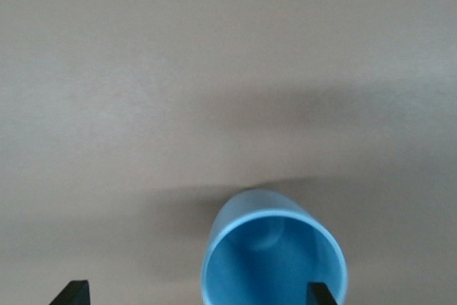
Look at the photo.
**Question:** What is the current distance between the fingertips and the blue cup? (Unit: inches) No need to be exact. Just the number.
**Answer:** 5

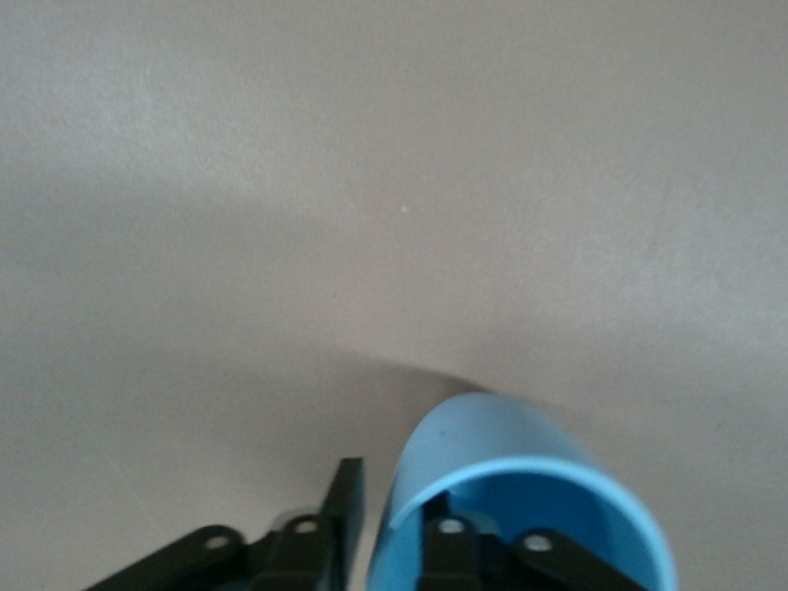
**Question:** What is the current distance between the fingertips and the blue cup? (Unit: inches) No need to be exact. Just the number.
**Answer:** 2

